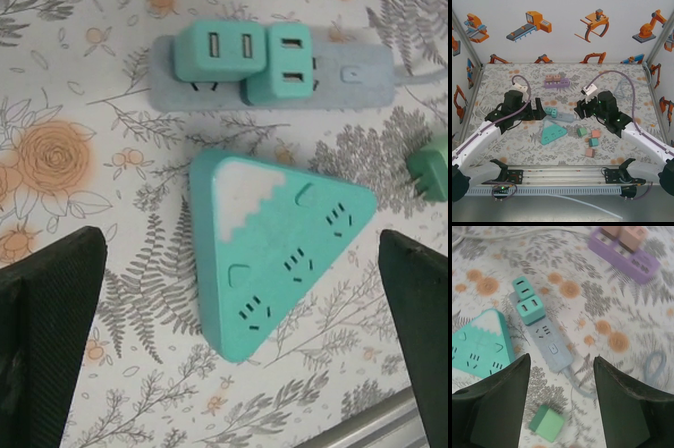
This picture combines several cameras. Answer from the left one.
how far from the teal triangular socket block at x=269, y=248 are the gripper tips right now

about 13.1 cm

